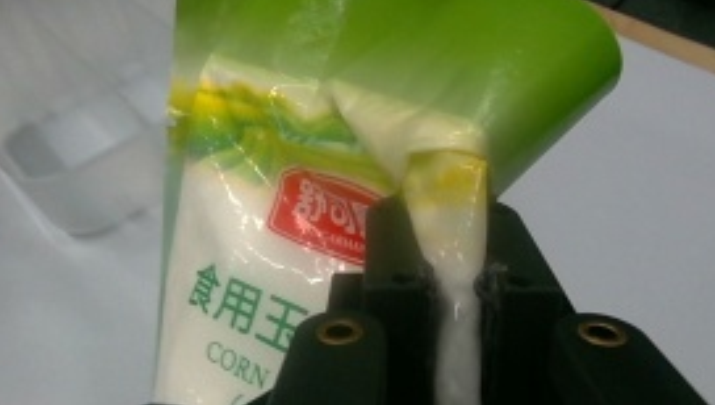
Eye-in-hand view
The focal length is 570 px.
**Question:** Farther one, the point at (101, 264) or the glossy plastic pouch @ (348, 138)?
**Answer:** The point at (101, 264)

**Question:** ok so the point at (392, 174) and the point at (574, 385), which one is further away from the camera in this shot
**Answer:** The point at (392, 174)

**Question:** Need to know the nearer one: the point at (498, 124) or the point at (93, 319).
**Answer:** The point at (498, 124)

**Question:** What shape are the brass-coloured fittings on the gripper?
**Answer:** Round rings

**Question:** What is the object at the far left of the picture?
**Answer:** A clear, see-through container

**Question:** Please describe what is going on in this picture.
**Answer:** A black gripper is pinching a glossy white and green plastic bag with a red label and Chinese text. A bright green, smooth, curved object is behind the bag, and a clear container sits on the pale surface to the left.

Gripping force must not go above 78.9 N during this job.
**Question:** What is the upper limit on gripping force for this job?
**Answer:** 78.9 N

